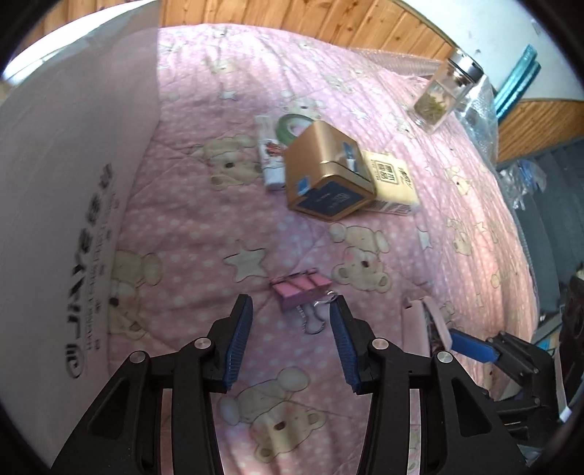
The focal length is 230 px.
- Pixel <457, 101> to pixel <257, 291>, how far?
A: 114.0 centimetres B: 71.9 centimetres C: 180.7 centimetres D: 45.4 centimetres
- D
- Depth ordering question: pixel <448, 103> in front of pixel <257, 291> relative to the camera?
A: Yes B: No
- B
- What's the depth of pixel <457, 101> in this frame?
A: 26.4 centimetres B: 52.3 centimetres C: 37.1 centimetres
- A
- Which has more distance from the camera: pixel <103, 241> or pixel <228, 163>?
A: pixel <228, 163> B: pixel <103, 241>
- A
- What's the difference between how far pixel <214, 127> is and how far pixel <269, 265> is from the camera?
A: 7.0 centimetres B: 3.2 centimetres C: 1.5 centimetres
- B
- Report the point-to-point distance between pixel <103, 241> and pixel <228, 163>.
A: 7.7 centimetres B: 5.4 centimetres C: 10.9 centimetres
- C
